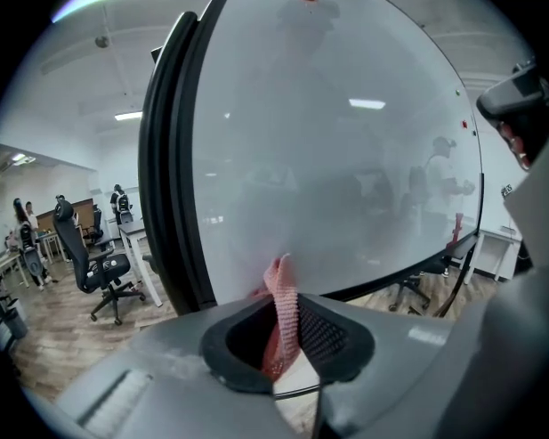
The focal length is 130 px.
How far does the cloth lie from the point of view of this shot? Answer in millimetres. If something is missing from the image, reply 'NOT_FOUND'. 93 mm
